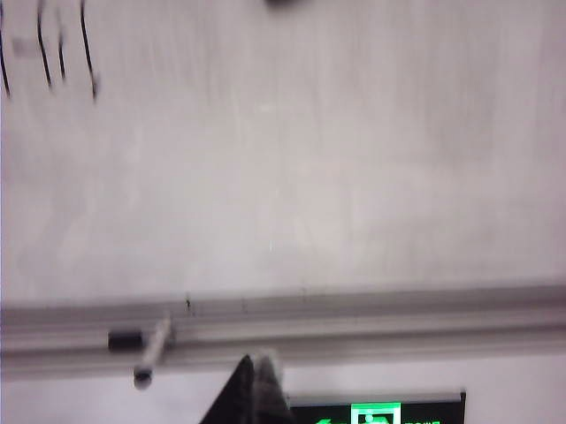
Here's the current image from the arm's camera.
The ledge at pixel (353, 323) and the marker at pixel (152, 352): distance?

It's about 21.3cm.

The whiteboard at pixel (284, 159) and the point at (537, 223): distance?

It's about 29.3cm.

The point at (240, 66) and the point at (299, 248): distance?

It's about 20.6cm.

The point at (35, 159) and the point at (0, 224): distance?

It's about 8.9cm.

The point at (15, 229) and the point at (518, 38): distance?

It's about 57.0cm.

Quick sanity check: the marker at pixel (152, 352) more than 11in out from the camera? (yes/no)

Yes.

